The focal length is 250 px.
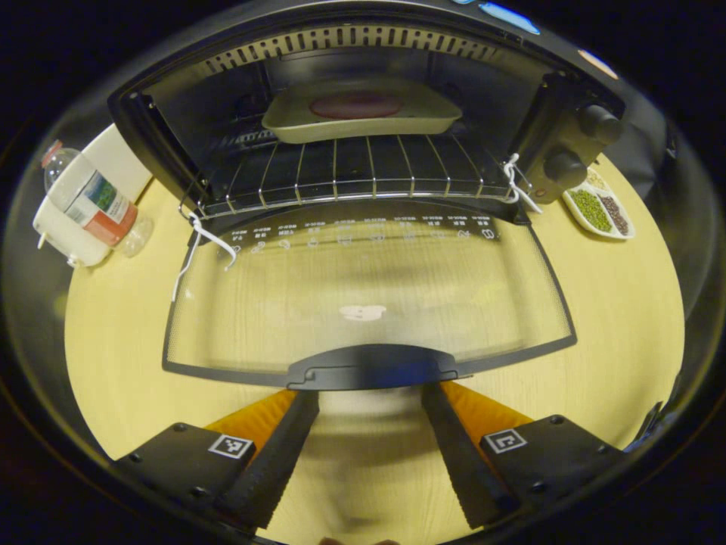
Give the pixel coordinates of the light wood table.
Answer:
(120,333)

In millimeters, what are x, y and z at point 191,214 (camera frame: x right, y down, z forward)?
(-124, -48, 138)

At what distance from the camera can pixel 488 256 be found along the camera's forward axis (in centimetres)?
18.2

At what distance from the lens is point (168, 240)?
0.203 m

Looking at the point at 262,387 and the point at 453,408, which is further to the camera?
the point at 262,387

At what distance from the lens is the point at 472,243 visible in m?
0.188

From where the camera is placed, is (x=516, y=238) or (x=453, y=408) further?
(x=516, y=238)

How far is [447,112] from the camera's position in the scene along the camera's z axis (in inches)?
5.96

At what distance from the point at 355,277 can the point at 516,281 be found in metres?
0.133

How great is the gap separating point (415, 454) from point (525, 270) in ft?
0.625

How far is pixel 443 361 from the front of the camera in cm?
10.8

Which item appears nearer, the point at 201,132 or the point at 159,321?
the point at 201,132

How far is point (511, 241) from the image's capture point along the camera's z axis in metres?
0.187

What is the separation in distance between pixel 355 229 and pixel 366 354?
12.1 cm

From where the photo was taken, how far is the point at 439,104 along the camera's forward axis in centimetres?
15.9

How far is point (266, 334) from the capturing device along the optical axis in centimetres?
16.2

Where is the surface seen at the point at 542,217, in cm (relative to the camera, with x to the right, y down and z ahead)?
(19.2, -6.8, 20.0)

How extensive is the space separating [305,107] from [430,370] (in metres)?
0.254
